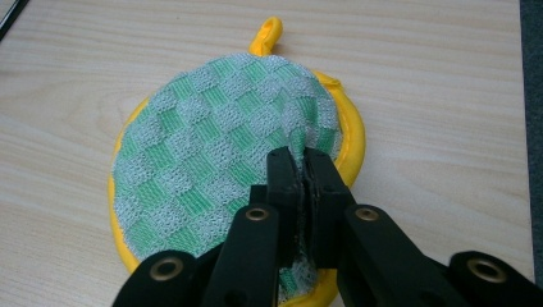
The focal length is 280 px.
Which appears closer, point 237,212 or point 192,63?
point 237,212

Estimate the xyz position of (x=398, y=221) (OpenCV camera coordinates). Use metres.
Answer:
(0.058, 0.031, 0.125)

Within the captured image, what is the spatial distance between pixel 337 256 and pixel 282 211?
0.02 meters

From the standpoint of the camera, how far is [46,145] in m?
0.16

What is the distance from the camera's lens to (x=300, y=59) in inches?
6.36

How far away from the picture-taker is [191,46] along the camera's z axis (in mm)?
173

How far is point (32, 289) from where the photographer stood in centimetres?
13.1

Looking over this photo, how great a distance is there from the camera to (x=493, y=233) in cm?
11.9

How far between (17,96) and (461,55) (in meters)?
0.27

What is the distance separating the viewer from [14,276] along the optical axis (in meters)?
0.13

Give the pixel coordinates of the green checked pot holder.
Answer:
(219, 146)

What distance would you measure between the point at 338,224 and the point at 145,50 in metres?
0.16

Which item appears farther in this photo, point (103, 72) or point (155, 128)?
point (103, 72)

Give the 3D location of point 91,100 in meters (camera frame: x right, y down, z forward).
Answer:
(-0.108, -0.033, 0.167)

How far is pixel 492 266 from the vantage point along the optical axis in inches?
2.21

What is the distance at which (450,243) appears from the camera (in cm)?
12.0

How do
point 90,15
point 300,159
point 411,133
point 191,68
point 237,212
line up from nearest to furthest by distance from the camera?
point 237,212 → point 300,159 → point 411,133 → point 191,68 → point 90,15
